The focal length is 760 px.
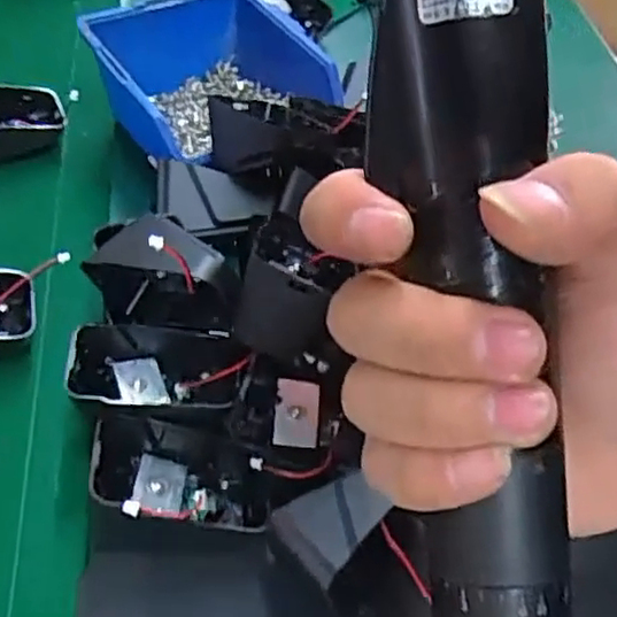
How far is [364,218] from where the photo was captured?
0.569ft

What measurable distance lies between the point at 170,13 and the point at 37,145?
0.113 m

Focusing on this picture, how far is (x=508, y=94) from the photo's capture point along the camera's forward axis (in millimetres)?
182

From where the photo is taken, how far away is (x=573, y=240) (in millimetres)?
162

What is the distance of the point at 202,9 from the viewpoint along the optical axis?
46.2cm

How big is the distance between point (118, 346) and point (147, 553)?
88 millimetres

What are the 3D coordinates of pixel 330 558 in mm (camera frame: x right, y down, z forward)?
(7, 83, 256)

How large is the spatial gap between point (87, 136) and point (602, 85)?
1.069 feet

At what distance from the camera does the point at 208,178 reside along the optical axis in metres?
0.376

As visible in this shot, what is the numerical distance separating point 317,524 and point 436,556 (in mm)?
78

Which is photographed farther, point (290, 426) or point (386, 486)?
point (290, 426)

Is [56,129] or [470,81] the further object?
[56,129]

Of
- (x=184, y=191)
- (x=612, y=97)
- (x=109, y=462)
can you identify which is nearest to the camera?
(x=109, y=462)

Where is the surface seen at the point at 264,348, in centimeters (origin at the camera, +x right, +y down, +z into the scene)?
(-1.8, 1.6, 31.0)

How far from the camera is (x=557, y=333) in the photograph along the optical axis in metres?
0.185

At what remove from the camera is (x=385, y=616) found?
0.288 meters

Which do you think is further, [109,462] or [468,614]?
[109,462]

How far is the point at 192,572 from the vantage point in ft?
0.949

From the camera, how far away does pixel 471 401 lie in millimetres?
169

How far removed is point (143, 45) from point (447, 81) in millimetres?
324

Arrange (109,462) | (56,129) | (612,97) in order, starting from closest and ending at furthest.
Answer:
1. (109,462)
2. (56,129)
3. (612,97)

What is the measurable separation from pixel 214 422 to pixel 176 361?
4.4 centimetres

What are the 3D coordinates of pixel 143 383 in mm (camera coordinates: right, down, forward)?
(-71, 32, 326)
